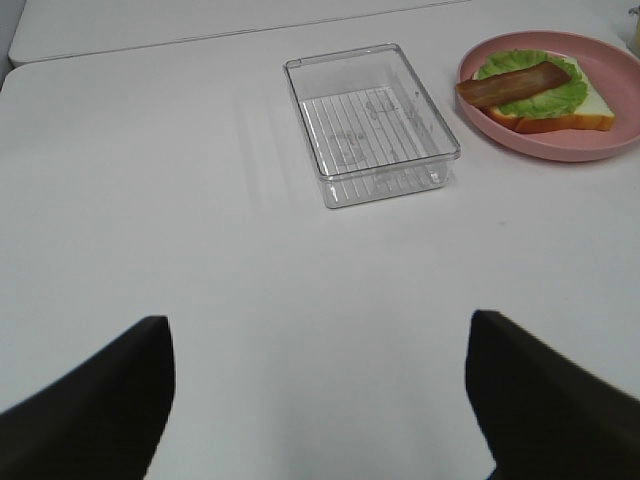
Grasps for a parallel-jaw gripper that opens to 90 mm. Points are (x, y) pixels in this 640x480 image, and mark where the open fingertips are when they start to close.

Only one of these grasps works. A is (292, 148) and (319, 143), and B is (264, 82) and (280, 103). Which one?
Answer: A

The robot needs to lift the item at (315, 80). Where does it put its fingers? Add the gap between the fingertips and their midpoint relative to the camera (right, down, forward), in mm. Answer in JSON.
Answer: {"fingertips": [[292, 144], [319, 139]], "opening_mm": 28, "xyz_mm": [-13, -80, 517]}

